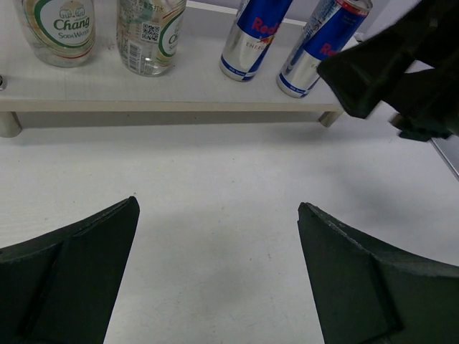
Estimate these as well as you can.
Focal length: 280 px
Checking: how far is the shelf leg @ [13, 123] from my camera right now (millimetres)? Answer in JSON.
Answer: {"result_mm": 291}
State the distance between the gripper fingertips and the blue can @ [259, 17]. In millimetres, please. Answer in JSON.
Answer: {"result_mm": 245}
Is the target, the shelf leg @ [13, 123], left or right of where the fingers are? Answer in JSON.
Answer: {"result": "left"}
